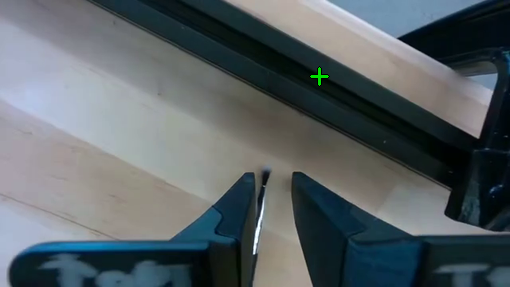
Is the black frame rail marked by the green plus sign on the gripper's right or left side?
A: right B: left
A
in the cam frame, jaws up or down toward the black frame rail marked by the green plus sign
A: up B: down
A
